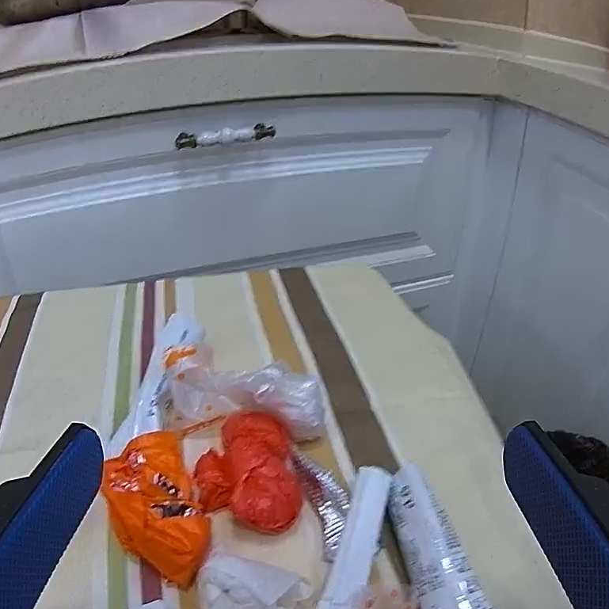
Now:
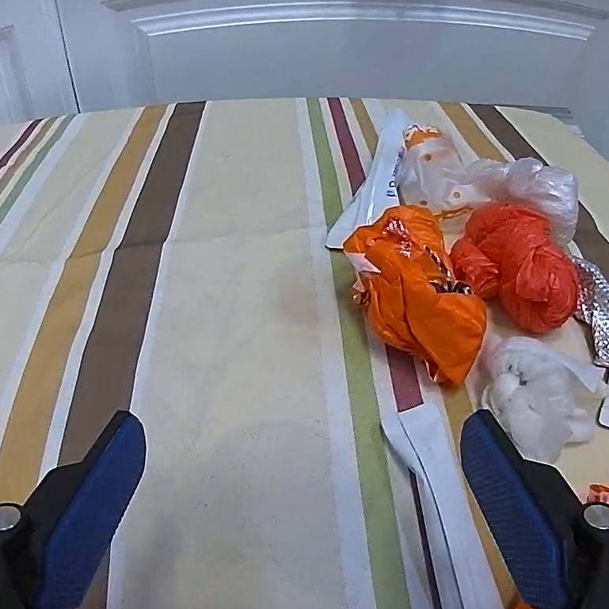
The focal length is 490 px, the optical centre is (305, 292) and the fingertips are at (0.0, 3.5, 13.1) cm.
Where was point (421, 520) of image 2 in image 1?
out of view
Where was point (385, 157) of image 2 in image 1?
[151, 375]
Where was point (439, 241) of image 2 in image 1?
[178, 462]
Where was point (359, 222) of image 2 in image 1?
[121, 445]
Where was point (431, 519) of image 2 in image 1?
out of view
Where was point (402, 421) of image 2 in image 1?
out of view
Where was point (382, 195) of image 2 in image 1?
[145, 413]
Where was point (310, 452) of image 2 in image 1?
out of view
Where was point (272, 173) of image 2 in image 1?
[79, 379]
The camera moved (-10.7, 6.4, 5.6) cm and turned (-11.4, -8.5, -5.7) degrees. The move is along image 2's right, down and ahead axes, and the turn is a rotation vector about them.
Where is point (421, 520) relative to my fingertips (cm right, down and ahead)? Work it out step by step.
Match in image 1: out of view, so can't triangulate
Depth by eye ≈ 16.5 cm
Right of the camera ≈ 4.3 cm
Down from the camera ≈ 8.5 cm
Offset = (right, down, depth) − fingertips = (4.3, 8.5, 16.5) − (0.0, 3.5, 13.1) = (4.3, 5.0, 3.4) cm
Between the fingers? no
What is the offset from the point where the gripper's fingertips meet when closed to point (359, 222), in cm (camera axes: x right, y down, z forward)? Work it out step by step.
Match in image 1: (121, 445)
Lens distortion: too large to triangulate
Depth by eye ≈ 27.0 cm
Right of the camera = (x − centre x) × depth / focal length = (359 − 305) × 27.0 / 490 = 3.0 cm
Down from the camera = (y − centre y) × depth / focal length = (222 − 292) × 27.0 / 490 = -3.9 cm
Offset = (right, down, depth) − fingertips = (3.0, -3.9, 27.0) − (0.0, 3.5, 13.1) = (3.0, -7.4, 13.9) cm
Between the fingers? no
